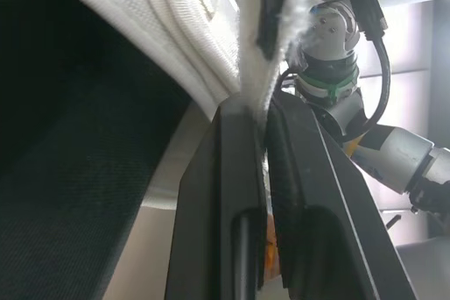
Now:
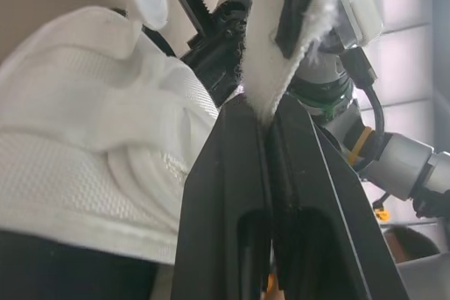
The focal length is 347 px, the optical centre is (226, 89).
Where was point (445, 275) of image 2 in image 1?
[442, 256]
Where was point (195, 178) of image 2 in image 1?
on the gripper
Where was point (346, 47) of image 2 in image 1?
out of view
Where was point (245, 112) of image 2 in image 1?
on the gripper
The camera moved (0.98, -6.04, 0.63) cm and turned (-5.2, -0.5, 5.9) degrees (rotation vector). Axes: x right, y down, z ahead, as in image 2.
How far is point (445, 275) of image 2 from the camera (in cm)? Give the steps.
In image 1: (442, 256)
Lens distortion: small
With the camera's turn undone = (442, 256) rotated by (5.2, 0.5, -5.9) degrees = (452, 197)
Shift in y = 197 − 275 = -78 px
Pixels from centre = 197 − 89 = 108 px
Depth = (focal length × move down − pixels from centre × move ahead) ÷ shift = (347 × (-6.04) − 108 × 0.63) ÷ (-78) = (-2095.88 − 68.04) ÷ (-78) = -2163.92 ÷ (-78) = 27.7 cm
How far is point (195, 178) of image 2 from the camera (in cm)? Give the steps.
In image 1: it moves with the camera, so can't triangulate
Depth ≈ 6.5 cm
